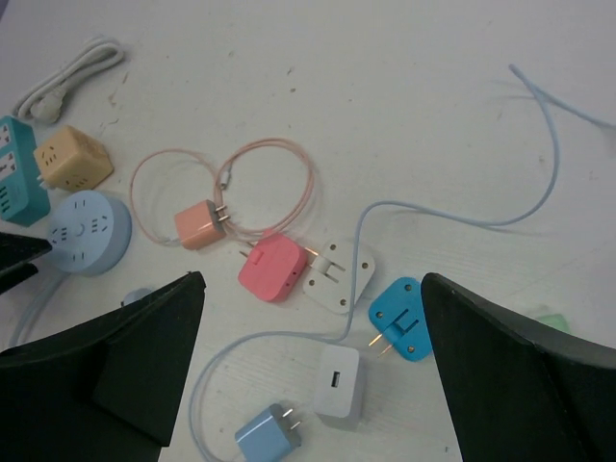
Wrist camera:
[request] What's the pink plug located at (270,273)'s width? A rough figure will do. Tell me briefly.
[reply] Roughly 57 mm.
[request] How far is the white adapter located at (341,377) from where the picture was taken? A rough figure will do. Tell me briefly.
[reply] Roughly 295 mm.
[request] What distance separates the pink plug located at (270,273) from the camera? A rough figure will do. Tell me briefly.
[reply] About 372 mm from the camera.
